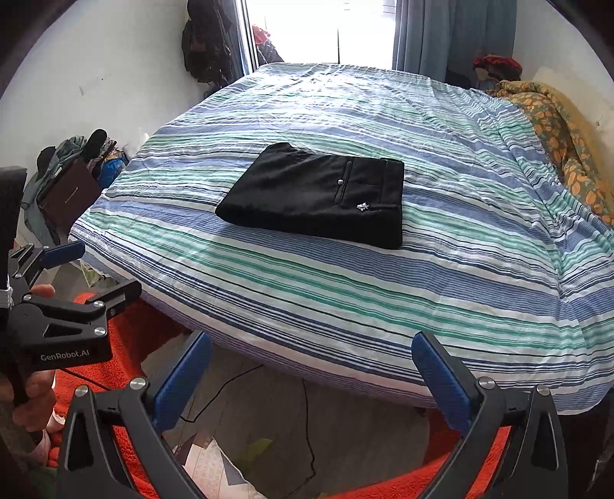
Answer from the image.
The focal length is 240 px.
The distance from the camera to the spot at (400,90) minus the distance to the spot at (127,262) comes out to 52.2 centimetres.
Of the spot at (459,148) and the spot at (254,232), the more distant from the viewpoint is the spot at (459,148).
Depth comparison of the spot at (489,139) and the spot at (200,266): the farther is the spot at (489,139).
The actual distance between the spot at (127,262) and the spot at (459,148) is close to 96.2 centimetres.
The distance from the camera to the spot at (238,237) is 41.7 centimetres.
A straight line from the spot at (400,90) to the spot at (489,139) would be 55.0 centimetres long.
